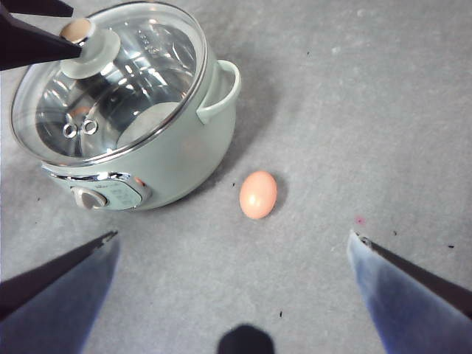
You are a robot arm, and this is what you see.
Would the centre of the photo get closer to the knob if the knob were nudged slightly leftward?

no

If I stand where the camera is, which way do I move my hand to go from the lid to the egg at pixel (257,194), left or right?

right

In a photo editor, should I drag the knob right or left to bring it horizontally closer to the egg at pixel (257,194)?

right

